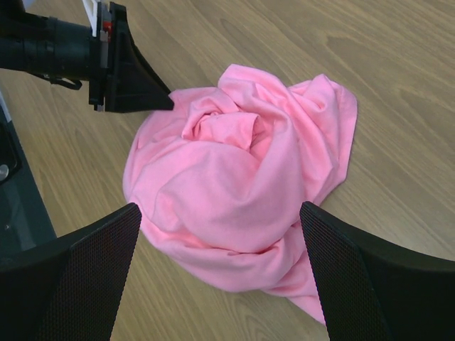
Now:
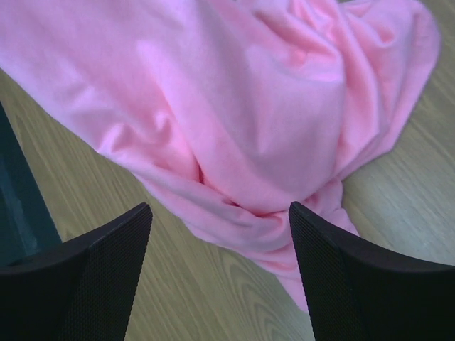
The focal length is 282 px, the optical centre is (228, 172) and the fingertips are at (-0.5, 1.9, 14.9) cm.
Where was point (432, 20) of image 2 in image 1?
[347, 91]
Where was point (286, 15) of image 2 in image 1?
[253, 99]
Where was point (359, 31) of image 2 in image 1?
[302, 103]
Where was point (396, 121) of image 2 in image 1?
[342, 158]
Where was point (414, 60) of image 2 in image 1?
[342, 117]
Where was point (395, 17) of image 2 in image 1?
[323, 93]
